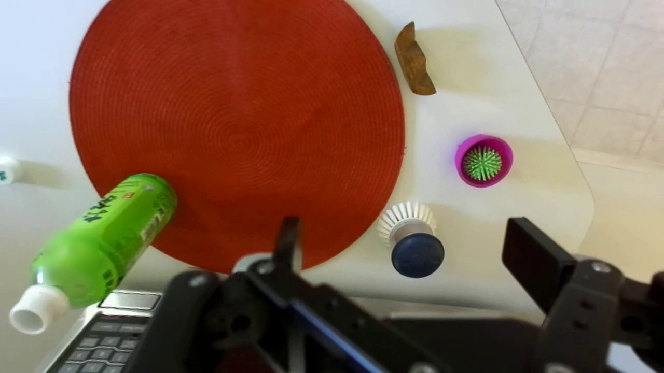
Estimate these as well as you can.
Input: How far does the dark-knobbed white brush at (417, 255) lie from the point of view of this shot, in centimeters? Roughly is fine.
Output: 42 cm
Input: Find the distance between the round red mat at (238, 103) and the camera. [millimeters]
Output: 421 mm
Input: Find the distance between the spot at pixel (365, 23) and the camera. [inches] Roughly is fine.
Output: 15 in
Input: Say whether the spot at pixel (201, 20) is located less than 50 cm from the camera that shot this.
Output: Yes
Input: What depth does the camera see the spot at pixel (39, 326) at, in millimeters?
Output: 286 mm
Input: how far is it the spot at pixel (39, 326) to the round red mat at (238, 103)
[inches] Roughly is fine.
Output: 10 in
